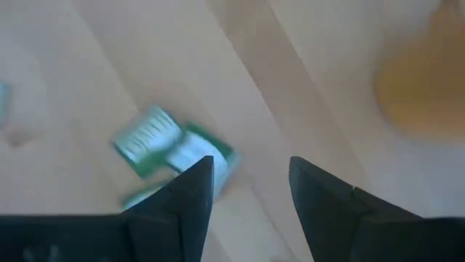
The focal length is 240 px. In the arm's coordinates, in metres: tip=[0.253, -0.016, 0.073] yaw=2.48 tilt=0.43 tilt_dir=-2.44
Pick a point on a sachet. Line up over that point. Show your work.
Sachet: pixel (175, 148)
Going straight down, the gripper lands at: (235, 159)
Error right in the image ≈ -0.049 m
Error up in the image ≈ 0.009 m
Image right, in the arm's axes = (cos(yaw), sin(yaw)) = (cos(2.48), sin(2.48)) = (-0.789, 0.614)
Image up, in the arm's axes = (-sin(yaw), cos(yaw)) = (-0.614, -0.789)
Move = error right × image right + error up × image up = -0.049 × (-0.789, 0.614) + 0.009 × (-0.614, -0.789) = (0.033, -0.037) m
New position = tip + move = (0.253, -0.016) + (0.033, -0.037) = (0.286, -0.053) m
Distance to move = √(0.033² + (-0.037)²) = 0.050 m
Already lined up (within 0.02 m)? 0.050 ≥ 0.02, so no
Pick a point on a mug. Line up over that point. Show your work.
Mug: pixel (421, 95)
Going straight down, the gripper lands at: (235, 159)
Error right in the image ≈ 0.144 m
Error up in the image ≈ 0.050 m
Image right, in the arm's axes = (cos(yaw), sin(yaw)) = (cos(2.48), sin(2.48)) = (-0.789, 0.614)
Image up, in the arm's axes = (-sin(yaw), cos(yaw)) = (-0.614, -0.789)
Move = error right × image right + error up × image up = 0.144 × (-0.789, 0.614) + 0.050 × (-0.614, -0.789) = (-0.144, 0.049) m
New position = tip + move = (0.253, -0.016) + (-0.144, 0.049) = (0.109, 0.033) m
Distance to move = √((-0.144)² + 0.049²) = 0.152 m
Already lined up (within 0.02 m)? 0.152 ≥ 0.02, so no
